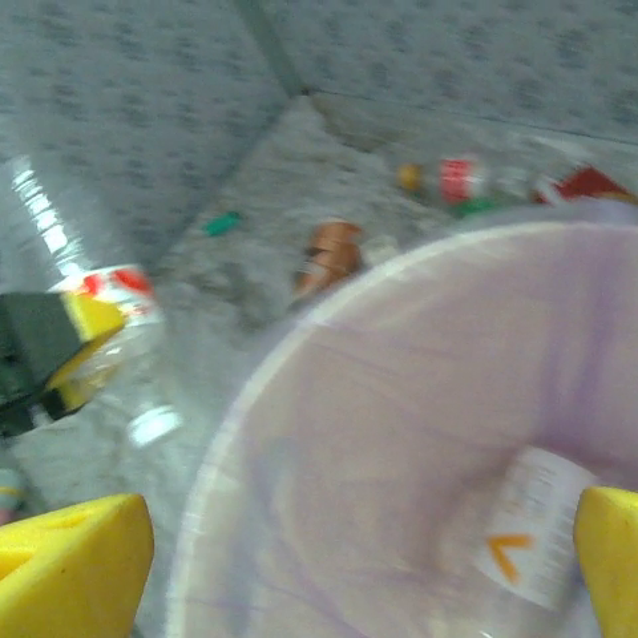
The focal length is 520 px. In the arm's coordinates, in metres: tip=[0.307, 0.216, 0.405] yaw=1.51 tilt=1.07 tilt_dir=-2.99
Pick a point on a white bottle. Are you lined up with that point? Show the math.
White bottle: at (529, 532)
Going straight down, the gripper lands at: (547, 628)
Gap right in the picture ≈ 0.006 m (measured parallel to the ground, though from here the point appears left of the landing spot)
Gap up in the picture ≈ 0.054 m
Picture right, in the arm's axes = (cos(yaw), sin(yaw)) = (cos(1.51), sin(1.51)) = (0.061, 0.998)
Picture up, in the arm's axes = (-sin(yaw), cos(yaw)) = (-0.998, 0.061)
Move = gap right * picture right + gap up * picture up = 0.006 * (0.061, 0.998) + 0.054 * (-0.998, 0.061) = (-0.054, 0.009) m
Target = tip + move = (0.307, 0.216) + (-0.054, 0.009) = (0.253, 0.225) m
Distance to move = sqrt((-0.054)^2 + 0.009^2) = 0.055 m
Lined up (within 0.02 m)? 0.055 >= 0.02, so no
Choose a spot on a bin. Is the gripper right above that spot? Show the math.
Bin: at (330, 346)
Going straight down, the gripper lands at: (547, 628)
Gap right in the picture ≈ -0.050 m
Gap up in the picture ≈ 0.099 m
Picture right, in the arm's axes = (cos(yaw), sin(yaw)) = (cos(1.51), sin(1.51)) = (0.061, 0.998)
Picture up, in the arm's axes = (-sin(yaw), cos(yaw)) = (-0.998, 0.061)
Move = gap right * picture right + gap up * picture up = -0.050 * (0.061, 0.998) + 0.099 * (-0.998, 0.061) = (-0.102, -0.044) m
Target = tip + move = (0.307, 0.216) + (-0.102, -0.044) = (0.205, 0.172) m
Distance to move = sqrt((-0.102)^2 + (-0.044)^2) = 0.111 m
Lined up (within 0.02 m)? 0.111 >= 0.02, so no
